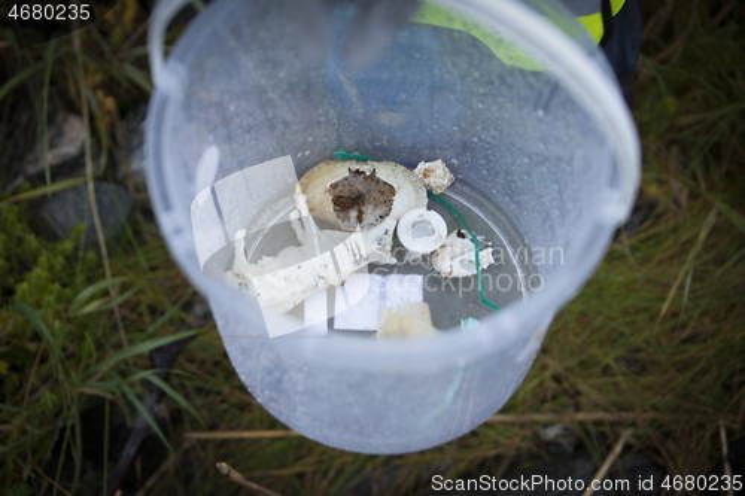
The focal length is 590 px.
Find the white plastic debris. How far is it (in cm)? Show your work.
Pixel: (309, 261)
Edge pixels: (228, 282), (392, 236)
Size in pixels = √((392 - 228)² + (282 - 236)²) = 170 px
Real size ≈ 10.0 cm
Depth = focal length · real size / size in pixels = 590 · 10.0 / 170 = 34.7 cm
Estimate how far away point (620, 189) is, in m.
0.264
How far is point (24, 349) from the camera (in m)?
0.390
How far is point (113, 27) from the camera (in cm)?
44.9
